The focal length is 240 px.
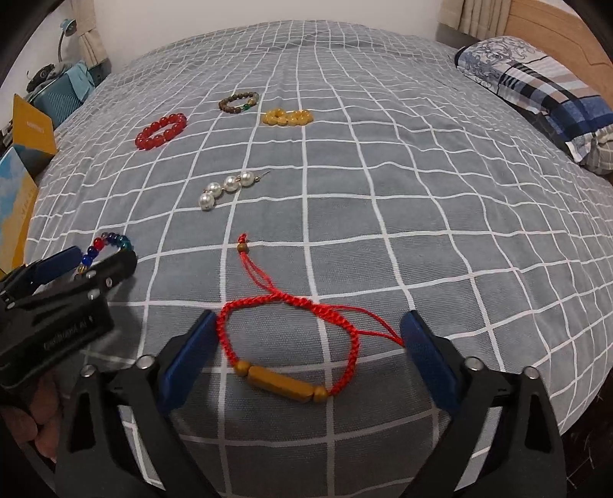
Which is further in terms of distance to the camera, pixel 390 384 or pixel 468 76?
pixel 468 76

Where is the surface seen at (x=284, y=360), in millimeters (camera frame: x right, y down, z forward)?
(-13, 51, 101)

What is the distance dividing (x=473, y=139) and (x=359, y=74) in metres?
0.278

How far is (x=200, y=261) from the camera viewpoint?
0.425ft

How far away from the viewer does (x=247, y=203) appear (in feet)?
0.515

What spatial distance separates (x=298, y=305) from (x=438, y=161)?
0.191 metres

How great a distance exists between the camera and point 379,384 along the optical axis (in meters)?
0.094

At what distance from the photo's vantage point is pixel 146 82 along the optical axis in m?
0.473

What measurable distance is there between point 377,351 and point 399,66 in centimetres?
67.6

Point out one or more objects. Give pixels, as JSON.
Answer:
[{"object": "pillow", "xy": [536, 92]}]

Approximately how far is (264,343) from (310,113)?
0.753 ft

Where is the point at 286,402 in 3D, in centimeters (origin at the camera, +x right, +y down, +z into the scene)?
(-1.2, 6.8, 8.9)

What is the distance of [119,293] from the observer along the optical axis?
0.373 feet

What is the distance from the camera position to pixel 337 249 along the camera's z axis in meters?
0.139

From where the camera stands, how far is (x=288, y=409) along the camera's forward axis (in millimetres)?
87

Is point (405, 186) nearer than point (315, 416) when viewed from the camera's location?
No

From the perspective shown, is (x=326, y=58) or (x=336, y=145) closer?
(x=336, y=145)

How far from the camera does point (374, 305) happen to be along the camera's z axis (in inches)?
4.67
